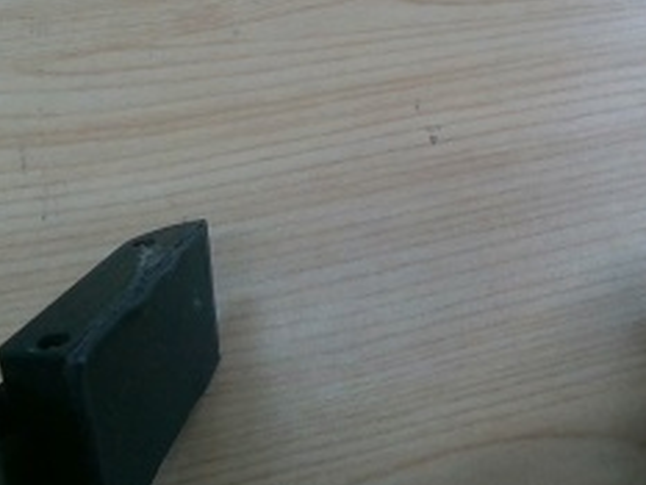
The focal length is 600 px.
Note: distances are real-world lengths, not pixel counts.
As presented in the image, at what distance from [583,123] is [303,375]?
7.4 cm

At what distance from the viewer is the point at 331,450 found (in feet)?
0.31

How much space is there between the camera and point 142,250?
0.08 meters

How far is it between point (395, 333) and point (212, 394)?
3.1 centimetres

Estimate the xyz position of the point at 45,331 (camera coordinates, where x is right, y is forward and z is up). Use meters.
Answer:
(-0.029, 0.068, -0.009)

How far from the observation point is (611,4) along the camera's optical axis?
130 mm

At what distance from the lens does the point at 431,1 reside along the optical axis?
135mm

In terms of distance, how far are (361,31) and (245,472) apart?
0.305ft

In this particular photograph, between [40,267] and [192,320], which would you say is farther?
[40,267]

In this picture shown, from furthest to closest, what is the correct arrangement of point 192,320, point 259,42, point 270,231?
point 259,42
point 270,231
point 192,320

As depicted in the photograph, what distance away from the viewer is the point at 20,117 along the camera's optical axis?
13.1 centimetres

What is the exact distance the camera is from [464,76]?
125 mm

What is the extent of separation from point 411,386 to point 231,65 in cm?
7.8

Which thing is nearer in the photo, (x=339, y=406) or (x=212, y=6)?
(x=339, y=406)

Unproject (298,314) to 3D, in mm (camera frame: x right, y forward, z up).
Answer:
(-4, 105, -12)

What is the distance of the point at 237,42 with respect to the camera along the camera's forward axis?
135mm

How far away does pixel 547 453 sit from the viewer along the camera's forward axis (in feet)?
0.30

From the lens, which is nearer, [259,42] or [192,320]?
[192,320]

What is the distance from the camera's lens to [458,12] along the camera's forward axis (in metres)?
0.13

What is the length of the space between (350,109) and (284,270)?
37 mm

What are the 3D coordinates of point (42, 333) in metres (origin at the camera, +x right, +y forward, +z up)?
(-0.029, 0.067, -0.010)

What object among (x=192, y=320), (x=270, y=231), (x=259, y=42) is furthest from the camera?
(x=259, y=42)
